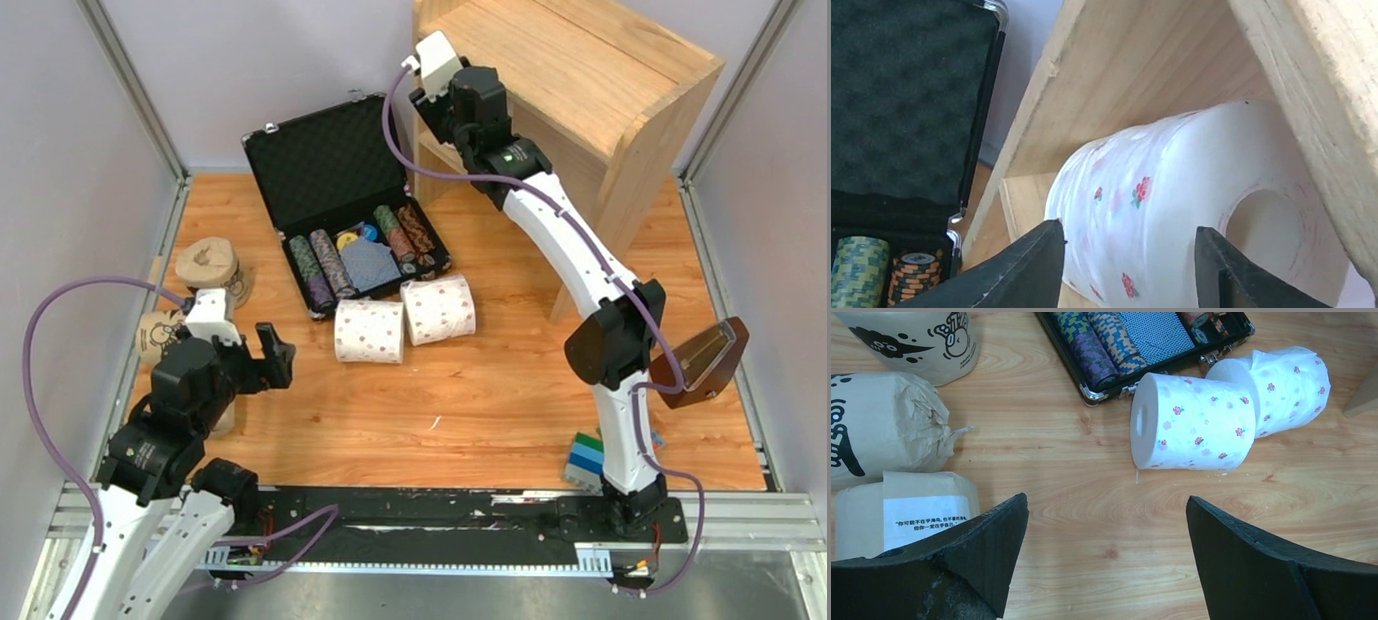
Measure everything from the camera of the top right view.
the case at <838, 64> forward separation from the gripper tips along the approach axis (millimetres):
189
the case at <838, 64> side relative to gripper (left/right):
left
